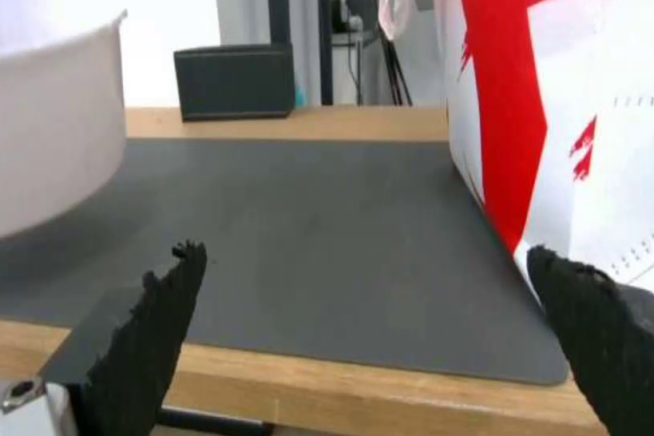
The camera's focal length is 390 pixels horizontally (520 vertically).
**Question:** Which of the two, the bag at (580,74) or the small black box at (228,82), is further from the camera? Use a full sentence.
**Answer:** Depth comparison of the bag at (580,74) and the small black box at (228,82): the farther is the small black box.

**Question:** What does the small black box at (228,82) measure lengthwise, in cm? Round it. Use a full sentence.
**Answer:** The estimated length of the small black box at (228,82) is 21 cm.

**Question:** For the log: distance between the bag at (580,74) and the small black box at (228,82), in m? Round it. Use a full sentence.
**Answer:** Going straight from the bag at (580,74) to the small black box at (228,82) covers 0.63 m.

